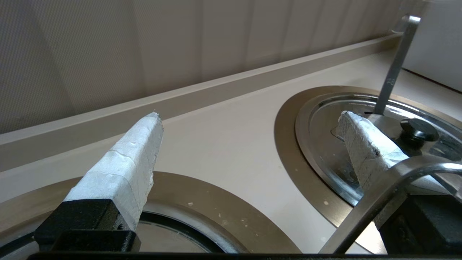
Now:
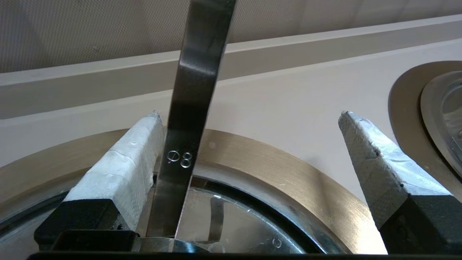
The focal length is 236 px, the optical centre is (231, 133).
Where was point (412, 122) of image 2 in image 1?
[289, 139]
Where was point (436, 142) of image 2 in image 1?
[302, 151]
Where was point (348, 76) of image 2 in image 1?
[243, 109]
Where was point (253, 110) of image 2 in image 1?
[167, 149]
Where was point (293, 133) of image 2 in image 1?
[199, 163]
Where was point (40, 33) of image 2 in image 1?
out of view
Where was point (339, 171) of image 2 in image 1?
[233, 186]
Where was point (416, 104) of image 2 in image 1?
[292, 125]
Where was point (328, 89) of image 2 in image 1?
[228, 122]
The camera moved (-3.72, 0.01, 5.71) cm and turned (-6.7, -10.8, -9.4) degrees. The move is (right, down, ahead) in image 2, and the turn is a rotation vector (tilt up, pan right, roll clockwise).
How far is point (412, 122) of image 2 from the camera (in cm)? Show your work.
In image 1: (289, 139)
Lens distortion: small
With the camera's turn undone = (289, 139) rotated by (6.7, 10.8, 9.4) degrees = (339, 125)
Disparity in x = 339 - 412 = -73 px
Pixels from centre = 339 - 231 = 108 px
Depth = (focal length * move right - pixels from centre * move ahead) / disparity = (236 * (-3.72) - 108 * 5.71) / (-73) = (-877.92 - 616.68) / (-73) = -1494.6 / (-73) = 20.5 cm
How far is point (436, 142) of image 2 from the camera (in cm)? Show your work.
In image 1: (302, 151)
Lens distortion: small
With the camera's turn undone = (302, 151) rotated by (6.7, 10.8, 9.4) degrees = (351, 140)
Disparity in x = 351 - 436 = -85 px
Pixels from centre = 351 - 231 = 120 px
Depth = (focal length * move right - pixels from centre * move ahead) / disparity = (236 * (-3.72) - 120 * 5.71) / (-85) = (-877.92 - 685.2) / (-85) = -1563.12 / (-85) = 18.4 cm
